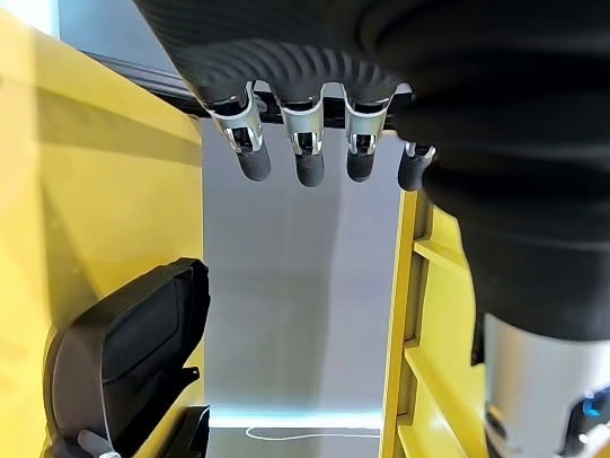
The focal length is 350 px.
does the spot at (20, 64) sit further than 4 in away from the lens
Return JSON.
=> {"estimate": true}
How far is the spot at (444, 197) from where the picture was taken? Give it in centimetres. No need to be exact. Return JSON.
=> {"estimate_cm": 6}
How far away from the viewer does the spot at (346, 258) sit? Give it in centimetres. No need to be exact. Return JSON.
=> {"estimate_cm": 88}
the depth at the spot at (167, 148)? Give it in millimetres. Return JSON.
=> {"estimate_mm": 422}
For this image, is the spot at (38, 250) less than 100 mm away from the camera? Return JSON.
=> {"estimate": false}
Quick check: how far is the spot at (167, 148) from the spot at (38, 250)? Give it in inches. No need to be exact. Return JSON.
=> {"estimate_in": 9}
